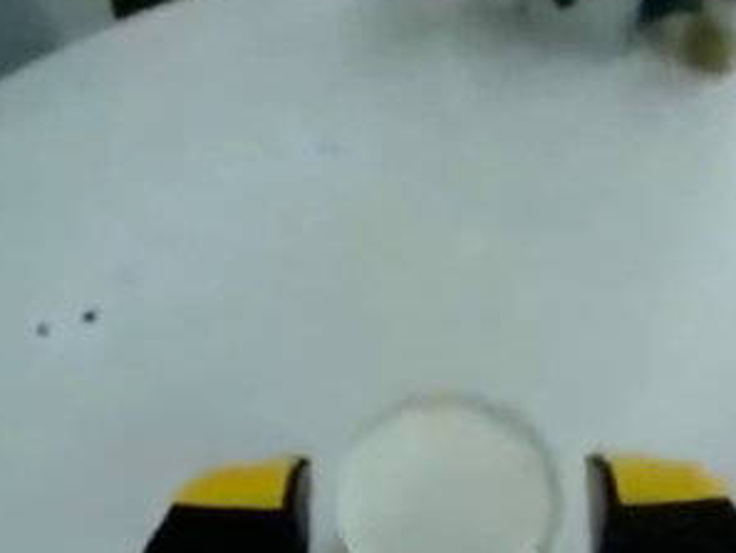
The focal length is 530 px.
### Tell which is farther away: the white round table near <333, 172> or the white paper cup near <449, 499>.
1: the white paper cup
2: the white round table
2

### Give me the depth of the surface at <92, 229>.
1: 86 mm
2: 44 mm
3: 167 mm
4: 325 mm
4

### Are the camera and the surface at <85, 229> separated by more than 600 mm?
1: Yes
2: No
2

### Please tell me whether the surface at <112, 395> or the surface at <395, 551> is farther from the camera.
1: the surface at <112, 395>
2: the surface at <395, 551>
1

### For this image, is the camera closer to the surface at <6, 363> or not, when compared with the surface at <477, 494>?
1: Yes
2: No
2

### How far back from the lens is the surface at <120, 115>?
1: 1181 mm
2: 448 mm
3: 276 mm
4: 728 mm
2

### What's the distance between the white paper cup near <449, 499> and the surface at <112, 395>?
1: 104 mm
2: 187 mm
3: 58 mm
2

